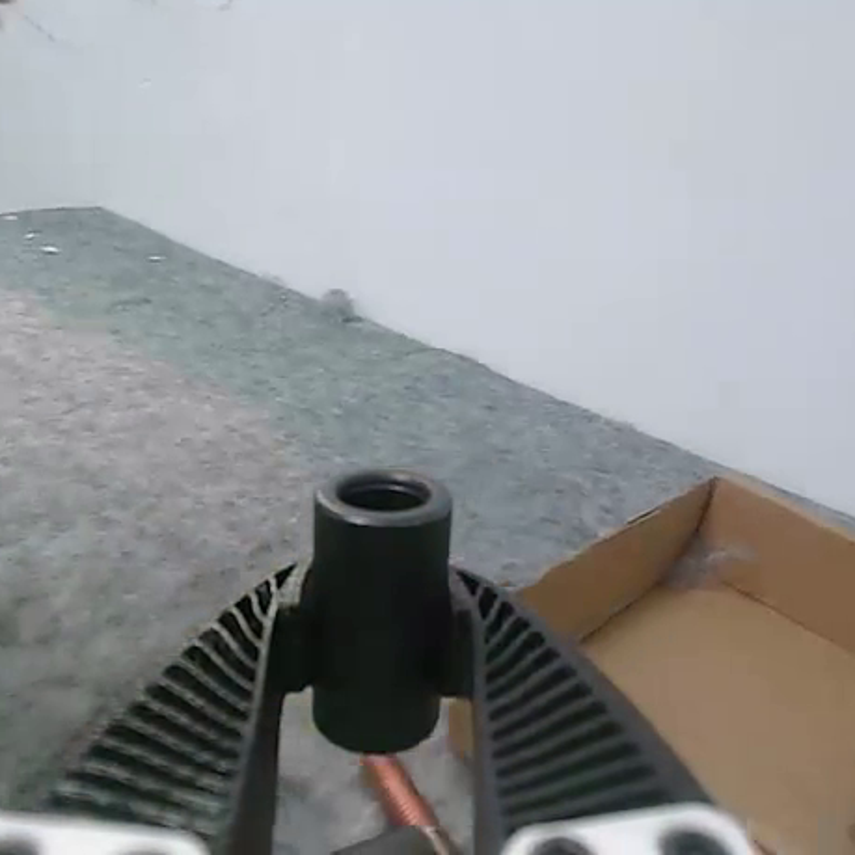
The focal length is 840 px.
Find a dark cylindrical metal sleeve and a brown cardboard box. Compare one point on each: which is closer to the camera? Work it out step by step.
Dark cylindrical metal sleeve: pixel (375, 604), depth: about 10.8 cm
Brown cardboard box: pixel (814, 654), depth: about 30.1 cm
Compare the depths: 10.8 < 30.1
Closer: dark cylindrical metal sleeve
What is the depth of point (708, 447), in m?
0.451
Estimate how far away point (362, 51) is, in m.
0.500
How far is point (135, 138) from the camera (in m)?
0.625
